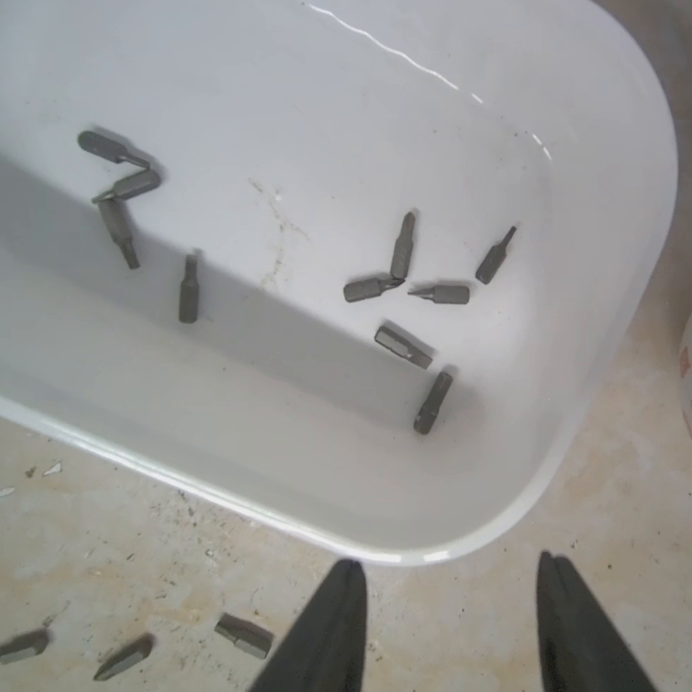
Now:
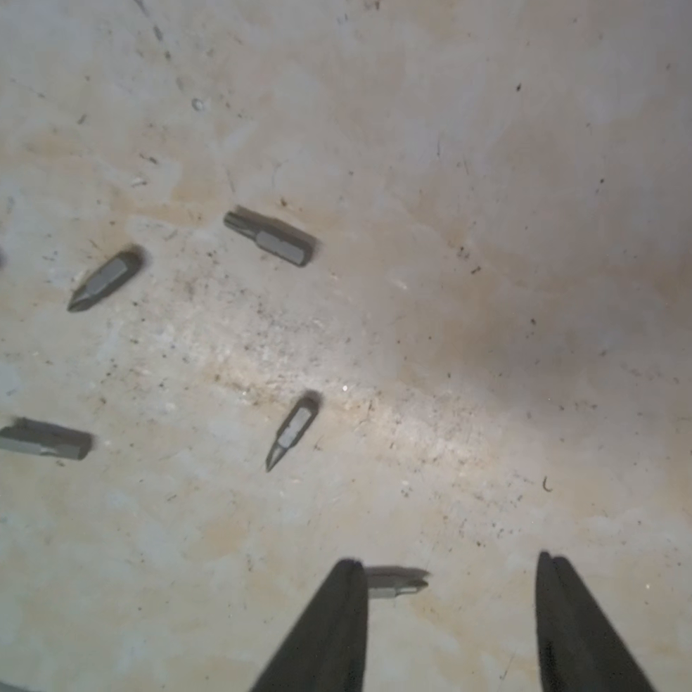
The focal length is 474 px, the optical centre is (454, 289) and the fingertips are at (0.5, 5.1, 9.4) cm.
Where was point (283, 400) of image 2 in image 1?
out of view
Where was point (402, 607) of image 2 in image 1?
out of view
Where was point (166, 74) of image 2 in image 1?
[191, 534]
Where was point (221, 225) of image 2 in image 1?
[212, 626]
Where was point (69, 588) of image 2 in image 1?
out of view
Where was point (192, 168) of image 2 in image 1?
[198, 589]
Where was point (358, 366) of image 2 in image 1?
out of view
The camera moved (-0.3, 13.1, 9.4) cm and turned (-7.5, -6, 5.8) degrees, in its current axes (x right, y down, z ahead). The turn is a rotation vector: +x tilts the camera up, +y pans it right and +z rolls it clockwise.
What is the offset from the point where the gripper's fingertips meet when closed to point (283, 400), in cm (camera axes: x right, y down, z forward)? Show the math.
Match in image 1: out of view, so can't triangulate
Estimated depth ≈ 14.6 cm
Right of the camera ≈ -5.3 cm
Down from the camera ≈ 3.2 cm
From the fingertips = (right, down, depth) - fingertips = (-5.3, 3.2, 14.6) - (0.5, 5.1, 9.4) = (-5.8, -1.9, 5.2) cm
Would the fingertips close on that exact spot? no
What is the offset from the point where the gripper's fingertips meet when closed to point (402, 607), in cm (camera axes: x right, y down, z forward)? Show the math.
Match in image 1: out of view, so can't triangulate
Estimated depth ≈ 16.3 cm
Right of the camera ≈ -1.8 cm
Down from the camera ≈ 10.2 cm
From the fingertips = (right, down, depth) - fingertips = (-1.8, 10.2, 16.3) - (0.5, 5.1, 9.4) = (-2.3, 5.1, 6.9) cm
Would the fingertips close on that exact spot? no
